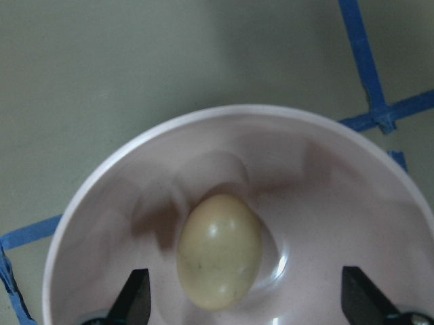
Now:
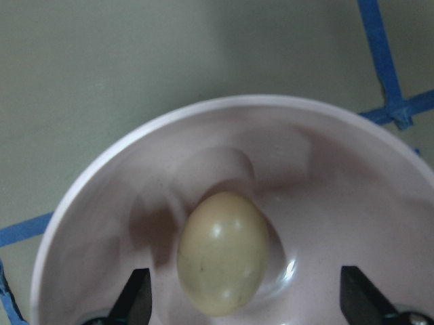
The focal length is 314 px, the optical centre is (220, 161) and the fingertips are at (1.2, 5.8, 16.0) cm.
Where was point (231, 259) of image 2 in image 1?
[227, 257]
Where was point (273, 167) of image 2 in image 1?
[266, 171]
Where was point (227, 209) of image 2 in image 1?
[222, 211]
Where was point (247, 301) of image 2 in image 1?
[242, 296]
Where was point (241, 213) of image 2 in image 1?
[236, 214]
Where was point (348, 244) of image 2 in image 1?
[336, 242]
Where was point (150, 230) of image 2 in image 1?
[152, 229]
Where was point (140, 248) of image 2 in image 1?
[141, 247]
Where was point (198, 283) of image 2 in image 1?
[196, 280]
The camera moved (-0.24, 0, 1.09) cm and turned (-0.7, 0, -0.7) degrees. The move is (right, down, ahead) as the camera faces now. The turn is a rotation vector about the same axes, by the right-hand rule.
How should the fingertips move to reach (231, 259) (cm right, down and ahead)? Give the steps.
Match in image 1: (227, 257)
Lens distortion: small
Without the rotation = (227, 257) rotated by (0.7, 0, 0.7) degrees = (226, 253)
Parallax in y = 253 - 259 = -6 px, too small to triangulate
Depth by eye ~ 13.9 cm
Right of the camera = (x - centre x) * depth / focal length = (231 - 220) * 13.9 / 314 = 0.5 cm
Down from the camera = (y - centre y) * depth / focal length = (259 - 161) * 13.9 / 314 = 4.3 cm
Offset = (right, down, depth) - fingertips = (0.5, 4.3, 13.9) - (1.2, 5.8, 16.0) = (-0.7, -1.5, -2.1) cm
Between the fingers? maybe
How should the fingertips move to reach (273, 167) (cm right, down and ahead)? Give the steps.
Match in image 1: (266, 171)
Lens distortion: small
Without the rotation = (266, 171) rotated by (0.7, 0, 0.7) degrees = (266, 168)
Parallax in x = 266 - 273 = -7 px, too small to triangulate
Depth by eye ~ 16.2 cm
Right of the camera = (x - centre x) * depth / focal length = (273 - 220) * 16.2 / 314 = 2.7 cm
Down from the camera = (y - centre y) * depth / focal length = (167 - 161) * 16.2 / 314 = 0.3 cm
Offset = (right, down, depth) - fingertips = (2.7, 0.3, 16.2) - (1.2, 5.8, 16.0) = (1.5, -5.5, 0.2) cm
Between the fingers? no
